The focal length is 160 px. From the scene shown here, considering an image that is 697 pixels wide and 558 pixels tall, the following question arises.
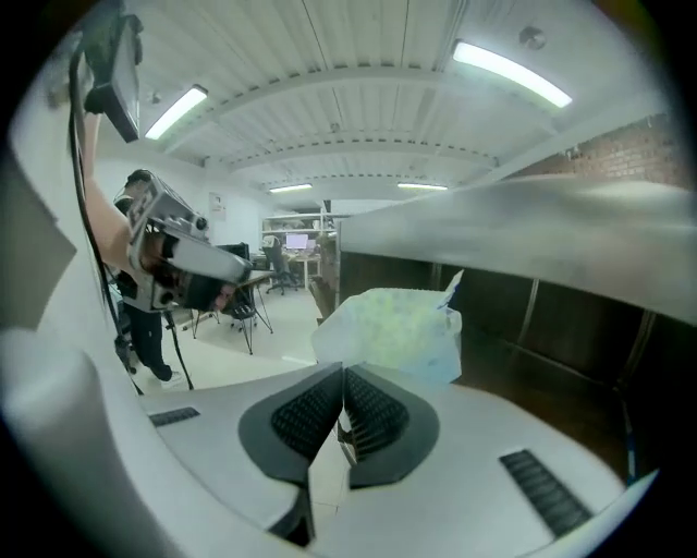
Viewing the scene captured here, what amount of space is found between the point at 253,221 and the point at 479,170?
5.014 m

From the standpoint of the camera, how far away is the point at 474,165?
2.072 m

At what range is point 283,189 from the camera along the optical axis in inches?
133.90

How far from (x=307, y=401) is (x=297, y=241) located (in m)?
3.732

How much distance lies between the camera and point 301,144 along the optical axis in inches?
89.67

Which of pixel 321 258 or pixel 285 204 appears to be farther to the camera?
pixel 285 204

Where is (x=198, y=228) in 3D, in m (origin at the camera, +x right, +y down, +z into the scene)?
(-0.210, -0.071, 0.178)

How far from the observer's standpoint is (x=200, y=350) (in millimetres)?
1212

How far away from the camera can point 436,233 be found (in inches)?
6.82

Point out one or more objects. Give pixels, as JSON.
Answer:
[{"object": "pouch", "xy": [398, 328]}]

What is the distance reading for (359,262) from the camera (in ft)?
1.471

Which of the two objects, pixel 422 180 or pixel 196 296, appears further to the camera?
pixel 422 180

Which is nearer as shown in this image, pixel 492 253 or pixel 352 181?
pixel 492 253

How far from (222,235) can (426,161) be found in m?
4.198

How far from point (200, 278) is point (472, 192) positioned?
0.942 ft

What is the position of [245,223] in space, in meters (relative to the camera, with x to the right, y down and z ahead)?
(-2.345, -1.263, 3.304)

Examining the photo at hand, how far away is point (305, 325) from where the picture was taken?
1986 mm

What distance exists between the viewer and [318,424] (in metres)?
0.075
